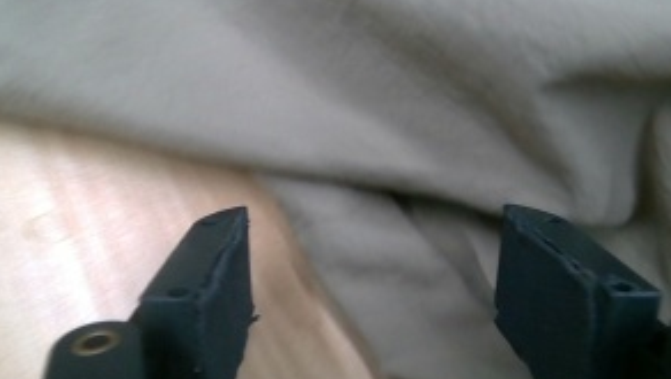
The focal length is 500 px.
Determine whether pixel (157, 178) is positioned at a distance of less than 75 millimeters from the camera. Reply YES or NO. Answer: NO
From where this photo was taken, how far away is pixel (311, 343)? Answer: 90 millimeters
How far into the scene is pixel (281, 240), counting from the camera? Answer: 102 millimeters
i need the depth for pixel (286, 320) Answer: 91 millimeters
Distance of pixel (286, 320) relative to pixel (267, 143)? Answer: 40 millimeters
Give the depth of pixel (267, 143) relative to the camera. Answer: 111 millimeters
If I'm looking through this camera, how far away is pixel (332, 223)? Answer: 106 millimeters
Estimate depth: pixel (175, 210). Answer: 96 millimeters
